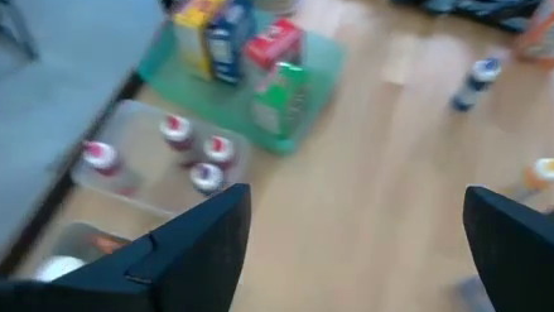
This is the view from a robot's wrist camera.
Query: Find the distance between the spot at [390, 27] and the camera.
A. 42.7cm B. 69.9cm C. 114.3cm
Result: B.
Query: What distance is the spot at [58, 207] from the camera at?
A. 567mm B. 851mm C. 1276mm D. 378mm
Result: A.
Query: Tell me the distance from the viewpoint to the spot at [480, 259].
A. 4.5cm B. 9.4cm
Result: B.
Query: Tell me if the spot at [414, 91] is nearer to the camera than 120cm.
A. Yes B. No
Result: A.
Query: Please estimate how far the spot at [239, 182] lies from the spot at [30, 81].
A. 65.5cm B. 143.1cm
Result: B.
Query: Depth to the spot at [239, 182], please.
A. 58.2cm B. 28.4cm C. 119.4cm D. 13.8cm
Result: A.
